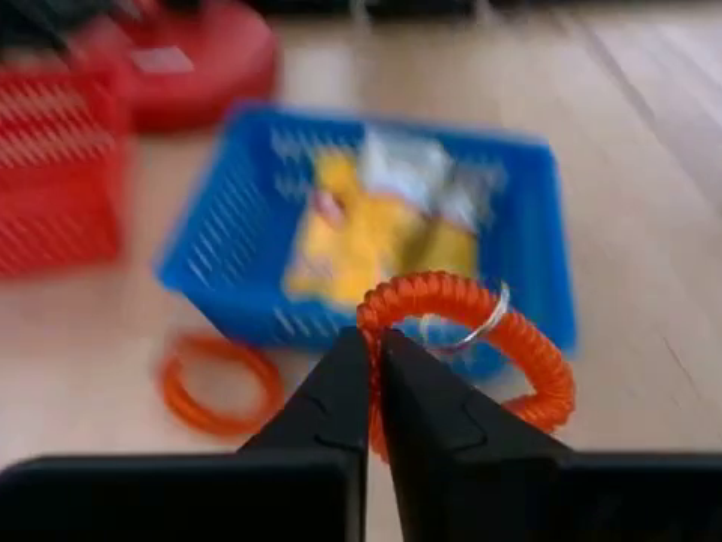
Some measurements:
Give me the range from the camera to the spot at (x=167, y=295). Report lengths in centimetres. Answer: approx. 23.5 centimetres
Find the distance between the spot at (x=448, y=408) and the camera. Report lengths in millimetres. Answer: approx. 70 millimetres
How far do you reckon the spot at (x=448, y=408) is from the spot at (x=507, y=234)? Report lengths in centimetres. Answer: approx. 17.9 centimetres
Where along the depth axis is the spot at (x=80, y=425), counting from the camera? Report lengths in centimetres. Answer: approx. 19.5 centimetres
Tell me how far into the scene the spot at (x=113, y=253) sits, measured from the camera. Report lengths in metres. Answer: approx. 0.240 metres
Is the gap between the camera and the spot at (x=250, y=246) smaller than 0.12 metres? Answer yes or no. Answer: no
